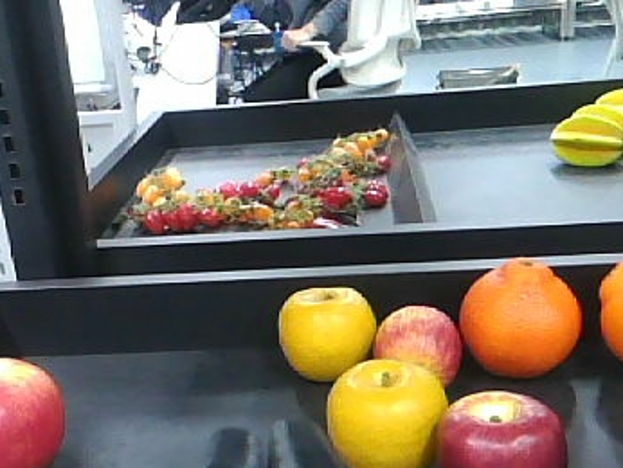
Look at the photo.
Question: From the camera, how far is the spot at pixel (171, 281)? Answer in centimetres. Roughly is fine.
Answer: 81 centimetres

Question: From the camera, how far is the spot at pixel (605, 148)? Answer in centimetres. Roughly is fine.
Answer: 128 centimetres

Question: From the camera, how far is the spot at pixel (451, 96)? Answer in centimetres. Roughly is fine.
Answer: 157 centimetres

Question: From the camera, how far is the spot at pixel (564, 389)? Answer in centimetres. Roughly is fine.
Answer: 72 centimetres

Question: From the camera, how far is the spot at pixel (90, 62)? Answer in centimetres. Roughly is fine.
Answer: 151 centimetres

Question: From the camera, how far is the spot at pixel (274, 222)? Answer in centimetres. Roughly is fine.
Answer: 110 centimetres

